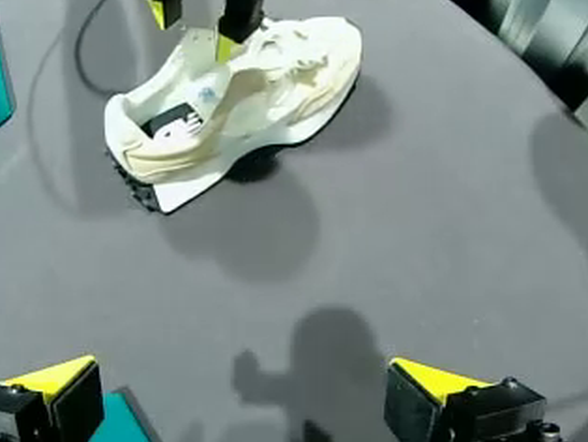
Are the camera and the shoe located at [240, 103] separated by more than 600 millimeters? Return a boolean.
false

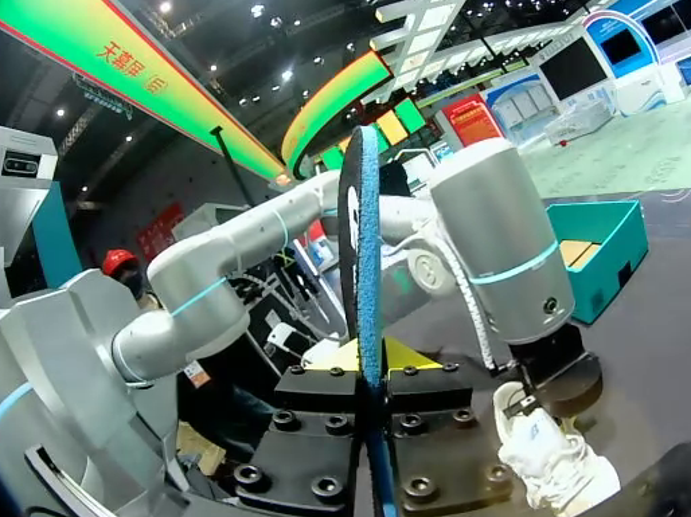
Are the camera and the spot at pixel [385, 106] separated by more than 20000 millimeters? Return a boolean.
false

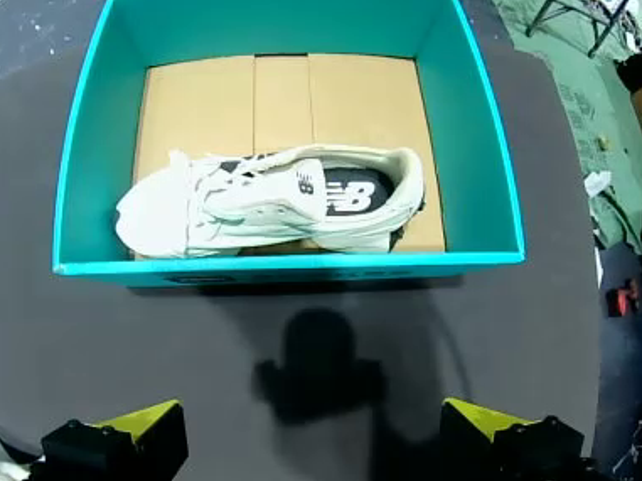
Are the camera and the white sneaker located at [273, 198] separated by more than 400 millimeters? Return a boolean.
false

